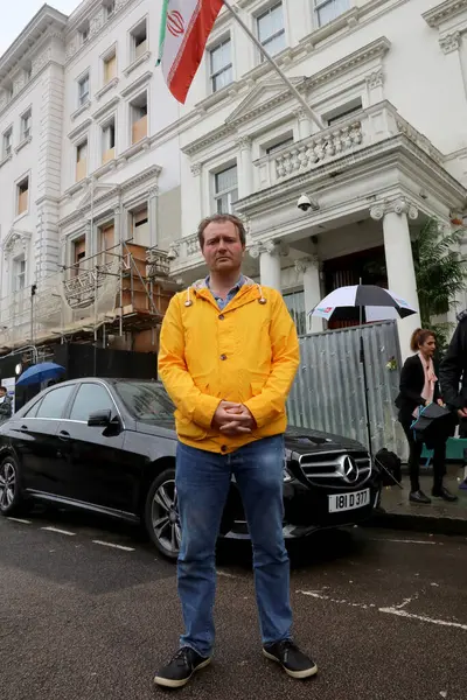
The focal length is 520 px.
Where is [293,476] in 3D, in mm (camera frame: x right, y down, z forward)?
(461, 971, 3998)

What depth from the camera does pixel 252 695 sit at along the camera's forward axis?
2.08 metres

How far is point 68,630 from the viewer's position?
110 inches

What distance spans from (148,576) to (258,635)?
1.29 meters

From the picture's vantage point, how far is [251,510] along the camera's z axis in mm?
2309

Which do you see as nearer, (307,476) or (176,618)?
(176,618)

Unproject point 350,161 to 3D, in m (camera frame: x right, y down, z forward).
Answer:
(2.03, -3.27, 9.04)

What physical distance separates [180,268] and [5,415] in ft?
19.6

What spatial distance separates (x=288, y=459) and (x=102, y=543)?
200 centimetres

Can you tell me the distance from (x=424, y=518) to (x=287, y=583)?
10.6ft

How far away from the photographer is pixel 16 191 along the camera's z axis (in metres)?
23.0

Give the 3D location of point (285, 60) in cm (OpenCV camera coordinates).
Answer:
(135, -756, 1360)

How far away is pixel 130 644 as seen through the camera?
2607mm

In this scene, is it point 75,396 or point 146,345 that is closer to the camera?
point 75,396

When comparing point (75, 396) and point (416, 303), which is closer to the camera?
point (75, 396)

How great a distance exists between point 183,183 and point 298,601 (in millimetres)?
14392

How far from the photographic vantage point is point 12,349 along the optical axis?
18781 mm

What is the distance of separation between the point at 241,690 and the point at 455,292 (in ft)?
29.1

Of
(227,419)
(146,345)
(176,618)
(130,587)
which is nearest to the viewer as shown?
(227,419)

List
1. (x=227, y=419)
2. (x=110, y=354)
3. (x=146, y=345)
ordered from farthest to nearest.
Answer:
(x=146, y=345), (x=110, y=354), (x=227, y=419)

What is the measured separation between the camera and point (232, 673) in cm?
226

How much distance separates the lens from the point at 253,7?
48.6 ft

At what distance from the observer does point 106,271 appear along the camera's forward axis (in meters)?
15.5
